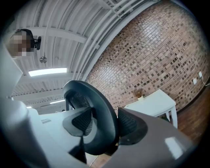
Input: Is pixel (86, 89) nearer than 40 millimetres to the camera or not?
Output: no
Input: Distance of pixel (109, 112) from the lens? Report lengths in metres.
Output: 0.076 metres
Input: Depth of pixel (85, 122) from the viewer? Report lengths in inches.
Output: 2.6 inches
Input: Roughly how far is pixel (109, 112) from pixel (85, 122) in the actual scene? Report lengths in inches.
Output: 1.7 inches
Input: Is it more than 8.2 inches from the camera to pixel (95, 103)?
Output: no
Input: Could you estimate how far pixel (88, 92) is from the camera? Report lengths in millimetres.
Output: 95 millimetres
